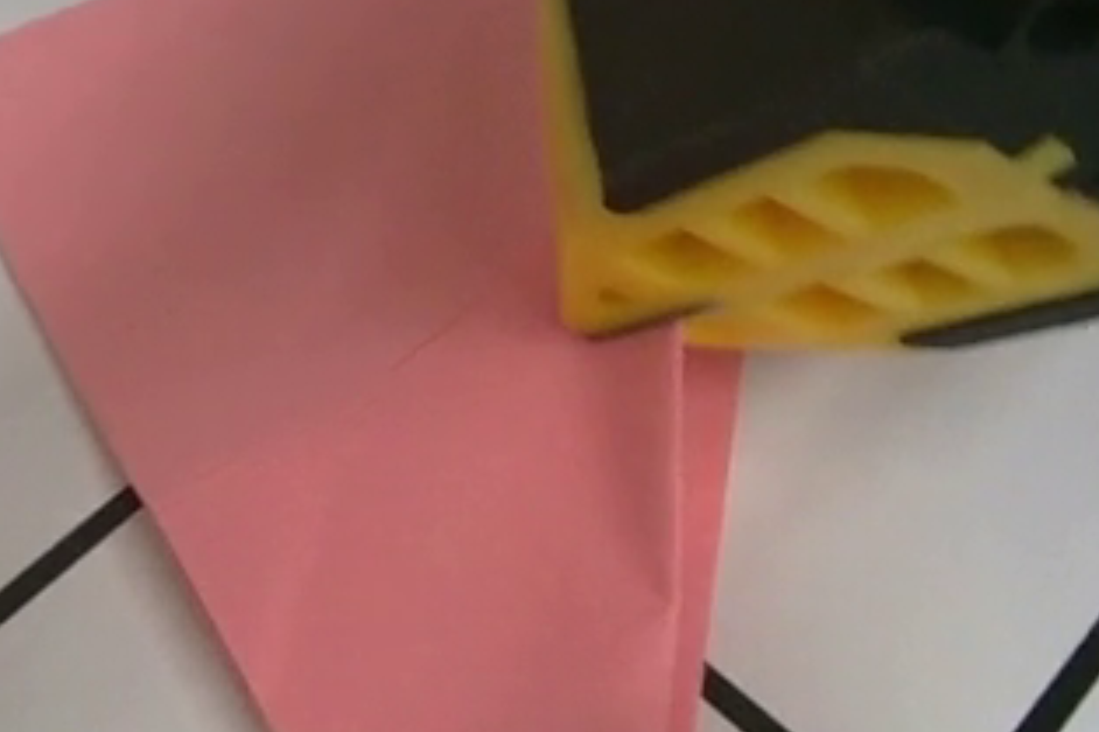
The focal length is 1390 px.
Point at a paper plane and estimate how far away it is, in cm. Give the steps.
Pixel: (348, 380)
Edges: (229, 654), (736, 392)
Apparent size = sqrt((736 - 229)^2 + (654 - 392)^2) = 571 px
Real size ≈ 7.5 cm
Distance = focal length * real size / apparent size = 1390 * 7.5 / 571 = 18.3 cm
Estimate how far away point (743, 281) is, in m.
0.14
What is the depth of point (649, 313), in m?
0.15
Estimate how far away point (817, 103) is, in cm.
10.4
